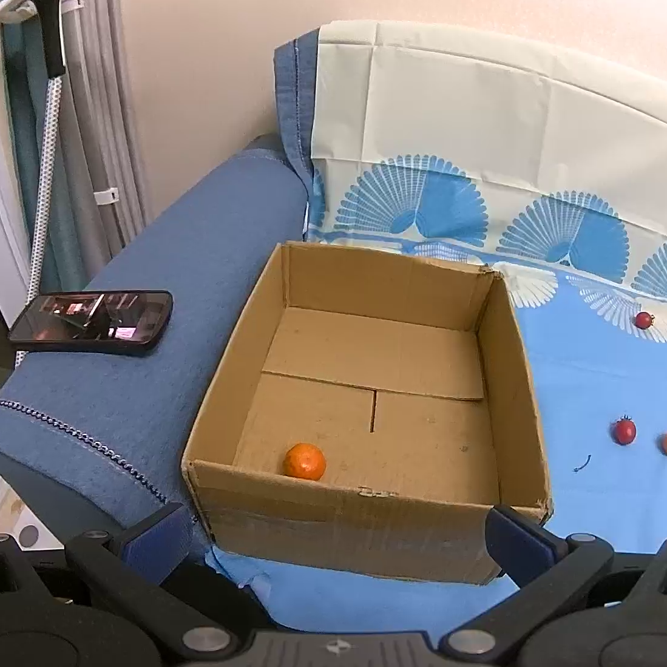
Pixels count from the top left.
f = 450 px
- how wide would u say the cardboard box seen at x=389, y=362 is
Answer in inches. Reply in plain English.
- Looks like 11.3 inches.
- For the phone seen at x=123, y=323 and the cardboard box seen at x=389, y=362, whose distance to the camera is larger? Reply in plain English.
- The cardboard box is deeper.
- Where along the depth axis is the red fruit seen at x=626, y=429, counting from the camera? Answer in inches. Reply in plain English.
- I'd say 19.7 inches.
